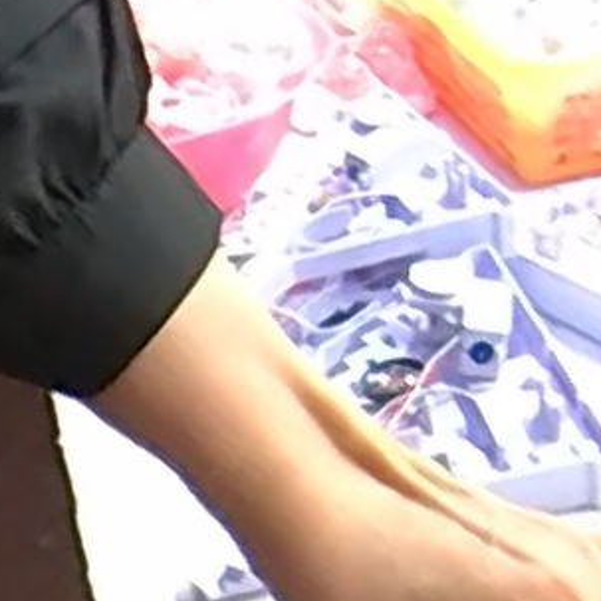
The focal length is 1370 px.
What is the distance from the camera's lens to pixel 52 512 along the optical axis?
5.487 ft

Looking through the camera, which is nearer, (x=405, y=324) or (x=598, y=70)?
(x=405, y=324)

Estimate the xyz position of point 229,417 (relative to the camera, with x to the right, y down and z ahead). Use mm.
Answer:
(-19, 31, 363)

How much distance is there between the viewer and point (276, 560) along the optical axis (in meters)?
0.366

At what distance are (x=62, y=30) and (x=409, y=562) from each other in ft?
0.541

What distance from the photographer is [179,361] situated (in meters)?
0.361

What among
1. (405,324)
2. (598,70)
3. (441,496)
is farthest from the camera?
(598,70)

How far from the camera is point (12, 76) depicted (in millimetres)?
350

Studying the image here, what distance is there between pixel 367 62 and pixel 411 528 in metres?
0.522

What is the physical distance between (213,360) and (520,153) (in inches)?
15.40

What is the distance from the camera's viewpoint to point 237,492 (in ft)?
1.202

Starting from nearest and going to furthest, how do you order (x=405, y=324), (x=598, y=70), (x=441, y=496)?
(x=441, y=496) < (x=405, y=324) < (x=598, y=70)

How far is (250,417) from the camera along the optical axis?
0.364m

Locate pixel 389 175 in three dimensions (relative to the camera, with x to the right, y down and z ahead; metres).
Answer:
(0.043, -0.060, 0.651)

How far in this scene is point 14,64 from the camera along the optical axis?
0.352 meters

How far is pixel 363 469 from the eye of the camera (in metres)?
0.372

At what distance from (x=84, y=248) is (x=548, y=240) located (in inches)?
12.35

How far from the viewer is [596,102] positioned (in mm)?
691

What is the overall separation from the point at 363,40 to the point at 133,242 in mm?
505

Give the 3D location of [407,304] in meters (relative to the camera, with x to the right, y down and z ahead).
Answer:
(0.045, 0.002, 0.571)

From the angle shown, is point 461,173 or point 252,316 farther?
point 461,173

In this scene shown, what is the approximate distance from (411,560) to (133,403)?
85 mm
